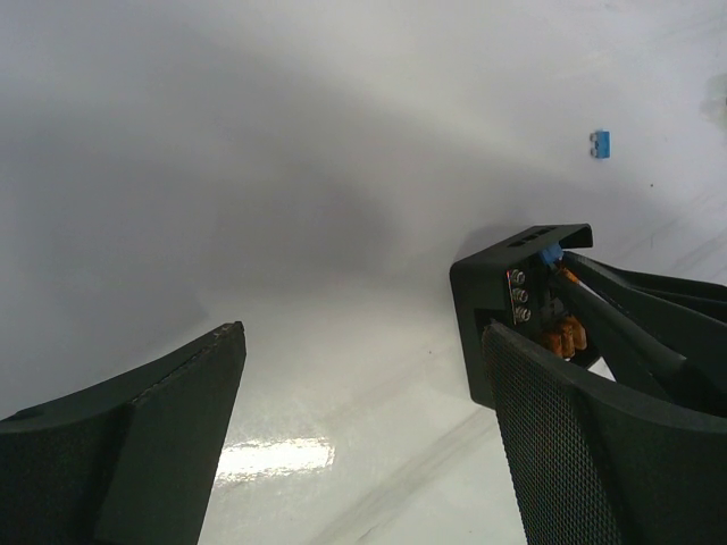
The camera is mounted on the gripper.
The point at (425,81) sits 21.4 centimeters from the camera.
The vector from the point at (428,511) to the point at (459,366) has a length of 7.8 centimeters.
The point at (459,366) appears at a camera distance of 24.2 centimeters.
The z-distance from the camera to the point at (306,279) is 18.2 centimeters.
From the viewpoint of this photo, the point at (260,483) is 17.7 centimeters away.
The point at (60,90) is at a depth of 13.0 centimeters.
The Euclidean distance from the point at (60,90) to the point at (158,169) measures 3.4 centimeters.
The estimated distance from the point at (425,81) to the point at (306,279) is 11.4 centimeters.
